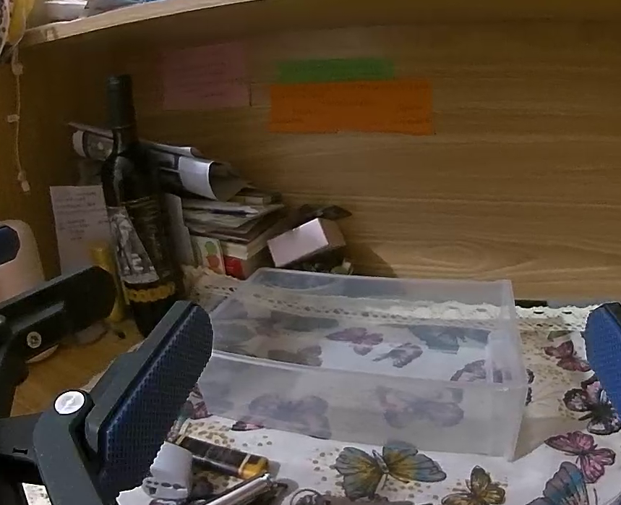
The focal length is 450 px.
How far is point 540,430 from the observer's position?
0.296m

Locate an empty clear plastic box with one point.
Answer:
(369, 367)

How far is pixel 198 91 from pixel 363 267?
0.328 metres

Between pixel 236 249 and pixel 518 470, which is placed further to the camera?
pixel 236 249

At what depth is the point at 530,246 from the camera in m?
0.490

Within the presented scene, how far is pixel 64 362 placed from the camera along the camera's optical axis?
44.8 centimetres

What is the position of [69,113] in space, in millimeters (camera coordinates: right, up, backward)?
(-332, 167, -514)

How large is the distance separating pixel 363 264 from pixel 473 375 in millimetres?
234

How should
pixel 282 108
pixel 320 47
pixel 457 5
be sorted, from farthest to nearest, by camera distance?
pixel 282 108 > pixel 320 47 > pixel 457 5

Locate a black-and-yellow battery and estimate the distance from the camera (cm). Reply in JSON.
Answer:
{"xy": [225, 461], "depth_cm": 30.6}

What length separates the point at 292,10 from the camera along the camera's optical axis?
350mm

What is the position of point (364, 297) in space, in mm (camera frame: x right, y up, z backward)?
(56, -48, -467)

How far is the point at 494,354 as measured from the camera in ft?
1.330

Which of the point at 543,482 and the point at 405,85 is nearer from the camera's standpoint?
the point at 543,482

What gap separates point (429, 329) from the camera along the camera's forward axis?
1.519ft

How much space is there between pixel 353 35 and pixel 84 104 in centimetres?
37.6

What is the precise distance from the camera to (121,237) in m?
0.452

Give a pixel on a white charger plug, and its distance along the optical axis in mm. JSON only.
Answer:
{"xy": [170, 472], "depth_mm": 269}

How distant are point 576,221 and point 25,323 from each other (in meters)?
0.528

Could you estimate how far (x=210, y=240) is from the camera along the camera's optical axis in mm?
509
